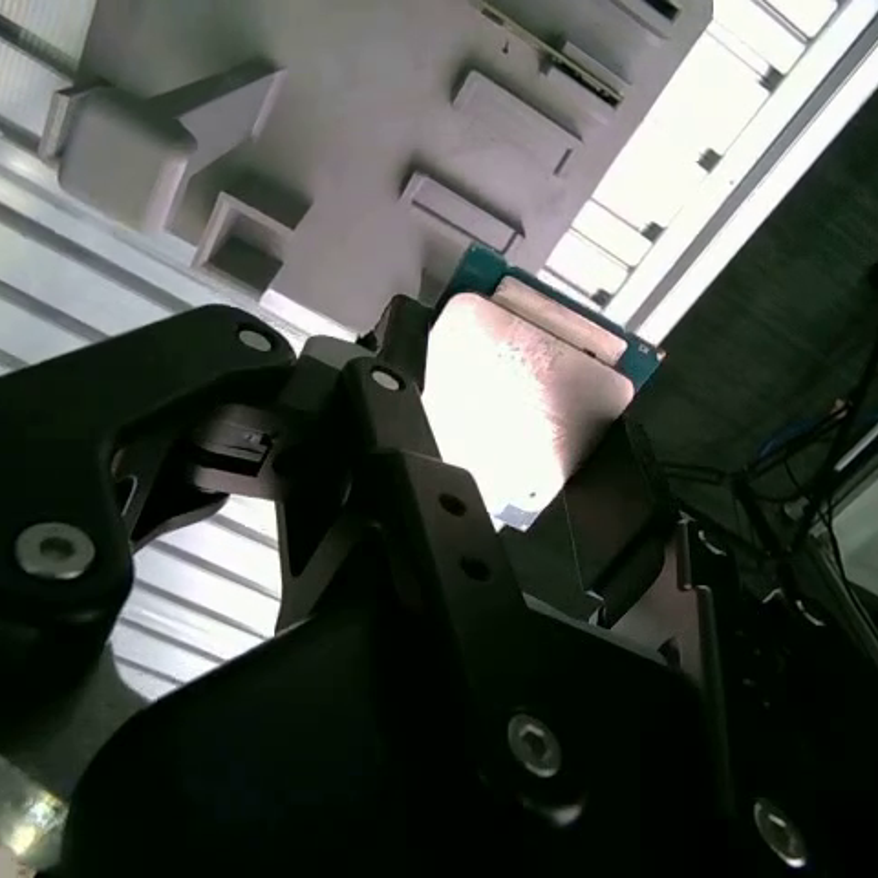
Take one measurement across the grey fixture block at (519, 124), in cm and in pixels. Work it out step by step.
Real size ≈ 5.4 cm
Edge pixels: (461, 86), (569, 158)
Size in pixels = sqrt((569 - 461)^2 + (158 - 86)^2) = 130 px
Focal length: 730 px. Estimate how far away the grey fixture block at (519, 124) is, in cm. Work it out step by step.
Distance = focal length * real size / size in pixels = 730 * 5.4 / 130 = 30.3 cm
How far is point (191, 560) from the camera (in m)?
0.461
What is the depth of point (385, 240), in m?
0.343
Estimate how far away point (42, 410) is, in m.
0.078
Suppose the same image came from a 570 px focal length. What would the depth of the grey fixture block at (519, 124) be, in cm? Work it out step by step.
Distance = focal length * real size / size in pixels = 570 * 5.4 / 130 = 23.7 cm
